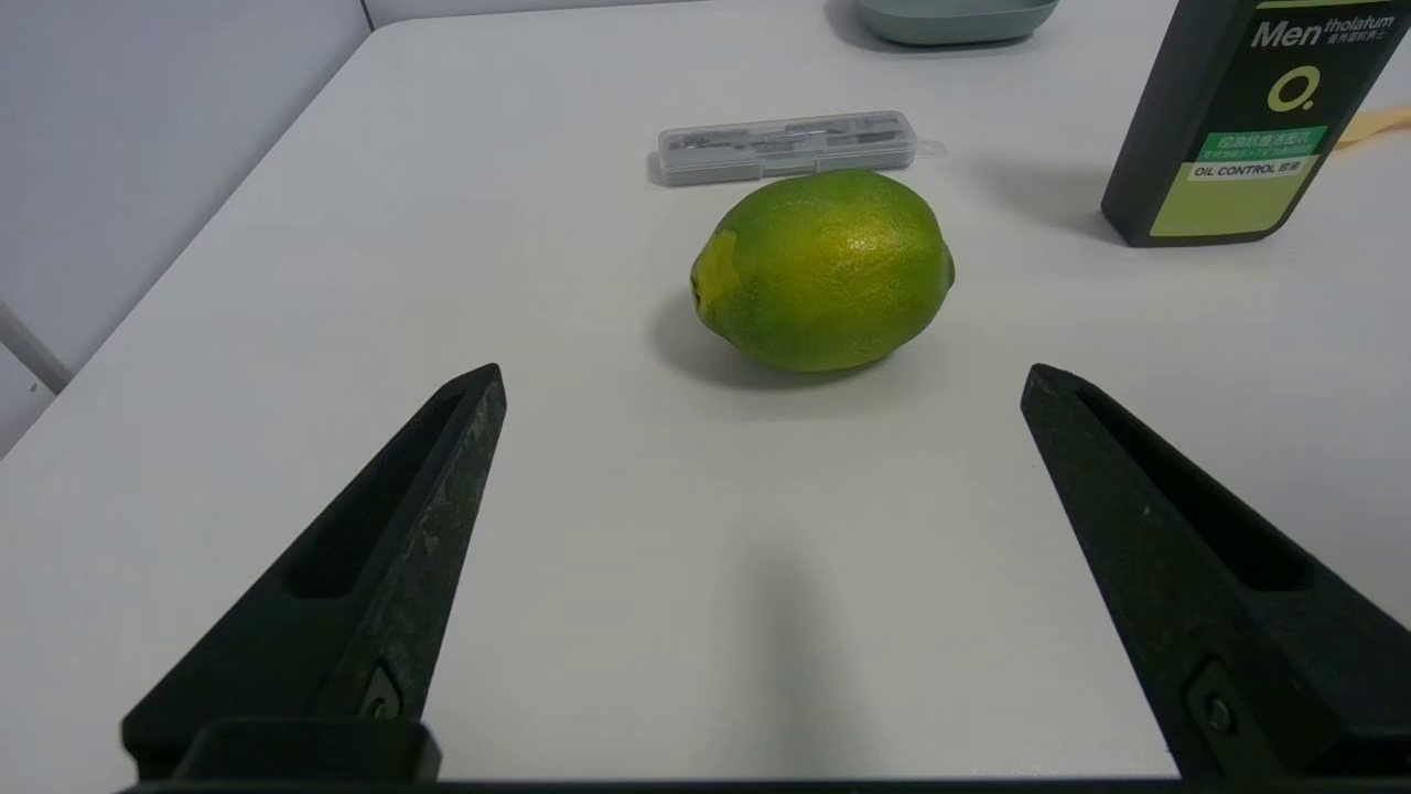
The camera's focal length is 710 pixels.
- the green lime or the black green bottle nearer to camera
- I'd say the green lime.
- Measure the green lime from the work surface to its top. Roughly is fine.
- I'd say 63 millimetres.
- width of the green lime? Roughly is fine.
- It's about 81 millimetres across.
